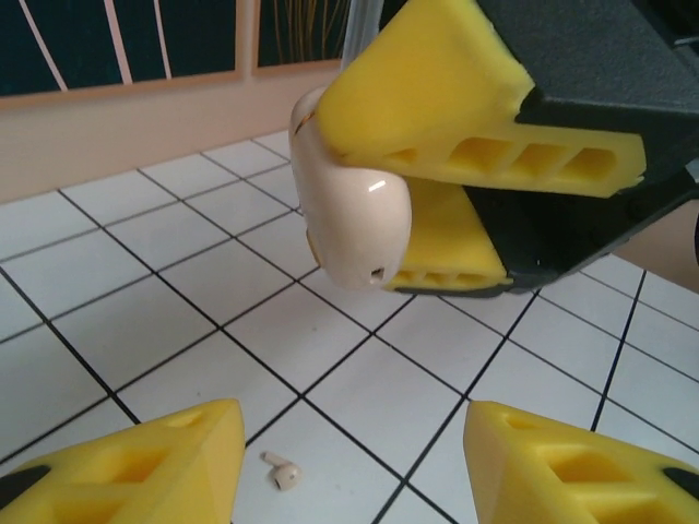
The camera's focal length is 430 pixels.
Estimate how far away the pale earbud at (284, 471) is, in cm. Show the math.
True size ~ 2.8 cm
Edges: (271, 452), (294, 486)
Apparent size = sqrt((294 - 271)**2 + (486 - 452)**2) = 41 px
Distance = focal length * true size / apparent size = 430 * 2.8 / 41 = 29.4 cm
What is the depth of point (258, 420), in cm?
32.4
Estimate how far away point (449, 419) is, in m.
0.352
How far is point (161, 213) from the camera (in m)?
0.509
